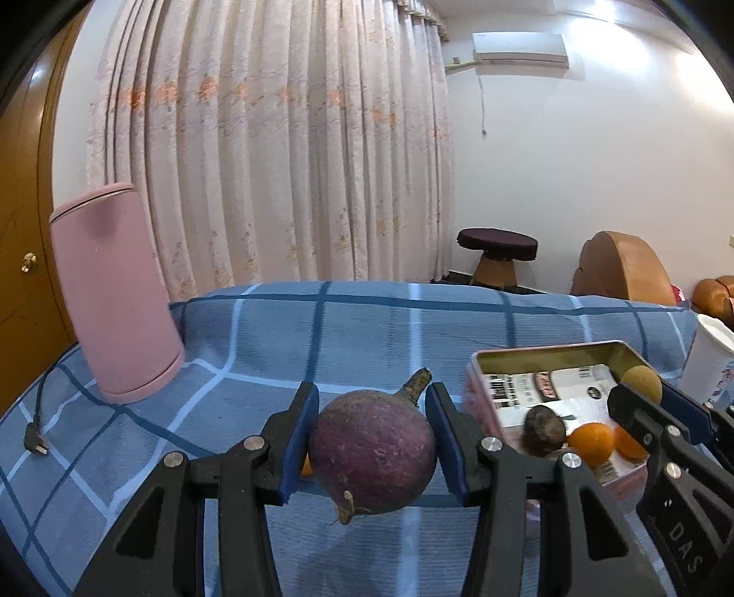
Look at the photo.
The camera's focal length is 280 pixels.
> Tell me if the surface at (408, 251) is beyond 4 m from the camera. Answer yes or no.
No
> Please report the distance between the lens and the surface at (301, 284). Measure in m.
0.341
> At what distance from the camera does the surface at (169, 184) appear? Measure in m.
0.660
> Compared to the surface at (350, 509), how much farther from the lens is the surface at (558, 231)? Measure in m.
1.846
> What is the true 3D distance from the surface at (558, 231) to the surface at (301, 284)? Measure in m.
2.410
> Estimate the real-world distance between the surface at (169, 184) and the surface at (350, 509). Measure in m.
0.984
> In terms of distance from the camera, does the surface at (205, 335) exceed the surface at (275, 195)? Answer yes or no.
No
